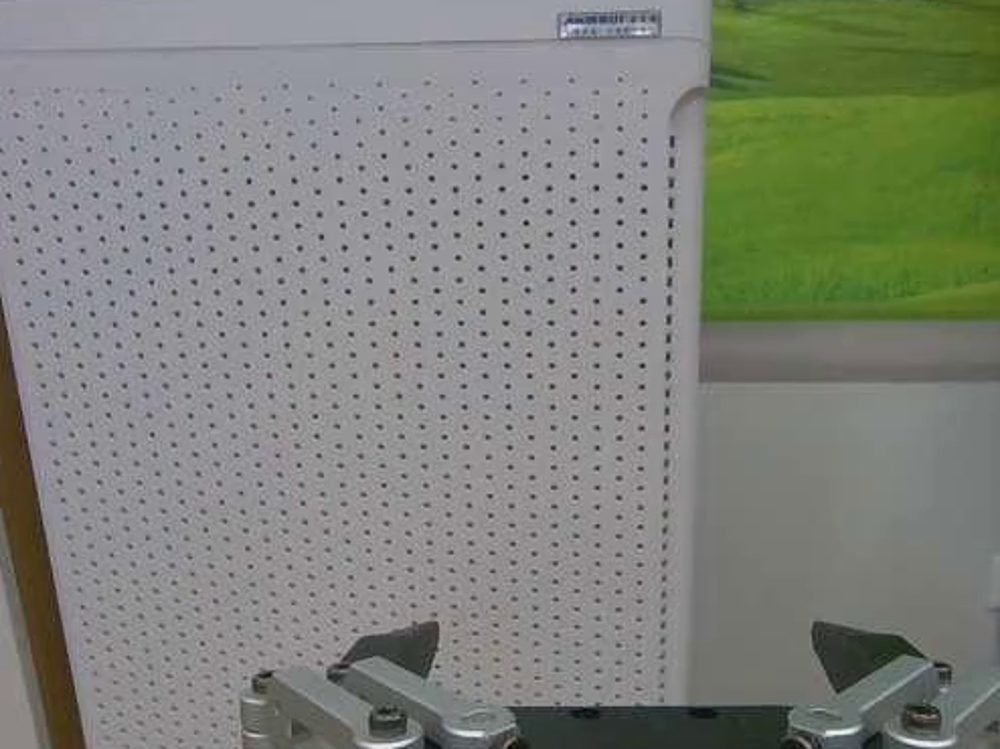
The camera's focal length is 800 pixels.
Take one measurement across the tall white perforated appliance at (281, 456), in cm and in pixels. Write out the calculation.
Real size ≈ 53.3 cm
Opposite edges: (34, 463), (691, 447)
Size in pixels = √((691 − 34)² + (463 − 447)²) = 657 px
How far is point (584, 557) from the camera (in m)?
0.639
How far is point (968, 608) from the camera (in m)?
1.177
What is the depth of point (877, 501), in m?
1.145
